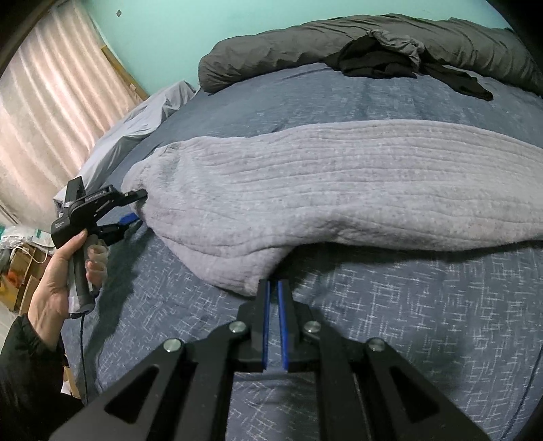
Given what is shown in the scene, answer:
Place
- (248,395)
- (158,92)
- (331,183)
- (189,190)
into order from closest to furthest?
(248,395)
(331,183)
(189,190)
(158,92)

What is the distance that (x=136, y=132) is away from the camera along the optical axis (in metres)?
0.757

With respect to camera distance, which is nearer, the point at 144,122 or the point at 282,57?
the point at 282,57

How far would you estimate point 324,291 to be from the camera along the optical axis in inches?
6.19

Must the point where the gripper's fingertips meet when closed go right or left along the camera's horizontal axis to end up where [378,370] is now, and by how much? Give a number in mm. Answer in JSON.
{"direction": "right", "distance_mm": 32}

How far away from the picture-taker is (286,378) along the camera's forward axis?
0.415 ft

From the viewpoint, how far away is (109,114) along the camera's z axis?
1.004 meters

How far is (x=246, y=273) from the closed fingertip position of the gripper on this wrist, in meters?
0.038

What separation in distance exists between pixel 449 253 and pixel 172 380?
197 millimetres

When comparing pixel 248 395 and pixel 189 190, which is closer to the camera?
pixel 248 395

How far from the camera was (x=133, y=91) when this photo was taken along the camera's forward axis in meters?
1.116

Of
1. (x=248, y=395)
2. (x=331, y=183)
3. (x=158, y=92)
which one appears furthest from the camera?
(x=158, y=92)

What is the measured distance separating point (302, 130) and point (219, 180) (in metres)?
0.124

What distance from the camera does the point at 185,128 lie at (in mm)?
594

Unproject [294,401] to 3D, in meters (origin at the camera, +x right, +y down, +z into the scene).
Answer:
(0.017, 0.122, 0.112)

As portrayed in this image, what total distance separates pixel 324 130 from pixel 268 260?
0.188m

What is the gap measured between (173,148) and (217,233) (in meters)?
0.254

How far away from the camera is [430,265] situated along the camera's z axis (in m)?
0.130

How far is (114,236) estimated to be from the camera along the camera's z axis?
0.283 meters

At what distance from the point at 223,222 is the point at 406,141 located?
222 millimetres

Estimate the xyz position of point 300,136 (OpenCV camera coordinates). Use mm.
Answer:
(37, -121, 244)

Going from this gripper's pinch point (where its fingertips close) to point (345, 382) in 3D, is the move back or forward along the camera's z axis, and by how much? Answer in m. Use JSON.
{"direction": "back", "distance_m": 0.085}

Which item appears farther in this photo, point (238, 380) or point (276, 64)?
point (276, 64)

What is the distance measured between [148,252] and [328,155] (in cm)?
27.5

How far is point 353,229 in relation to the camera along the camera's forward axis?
134mm

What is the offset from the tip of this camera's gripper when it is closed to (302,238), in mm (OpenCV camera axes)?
(21, -32, 16)

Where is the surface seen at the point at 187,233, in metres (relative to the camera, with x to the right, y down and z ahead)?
(-0.086, 0.002, 0.202)
